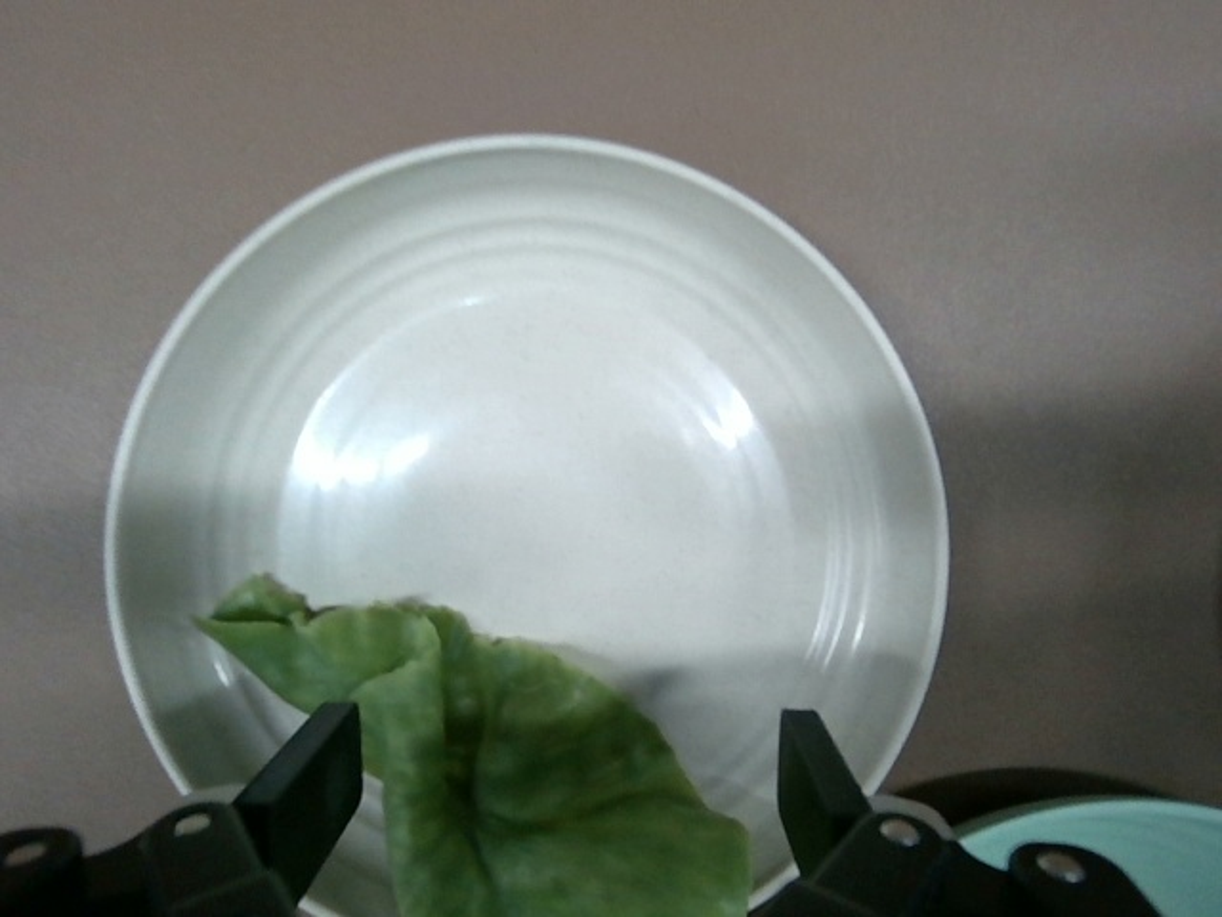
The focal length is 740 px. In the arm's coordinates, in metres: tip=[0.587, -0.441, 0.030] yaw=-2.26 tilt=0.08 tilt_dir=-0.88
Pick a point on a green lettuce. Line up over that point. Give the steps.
Green lettuce: pixel (537, 797)
Where the gripper would land: (574, 716)
Error right in the image: about -0.010 m
Error up in the image: about -0.018 m
Image right, in the arm's axes = (cos(yaw), sin(yaw)) = (cos(-2.26), sin(-2.26)) = (-0.636, -0.772)
Image up, in the arm's axes = (-sin(yaw), cos(yaw)) = (0.772, -0.636)
Move = error right * image right + error up * image up = -0.010 * (-0.636, -0.772) + (-0.018) * (0.772, -0.636) = (-0.008, 0.019) m
Target = tip + move = (0.587, -0.441) + (-0.008, 0.019) = (0.579, -0.422) m
Length of the move = sqrt((-0.008)^2 + 0.019^2) = 0.021 m
Lined up before moving (within 0.02 m)? 0.021 >= 0.02, so no
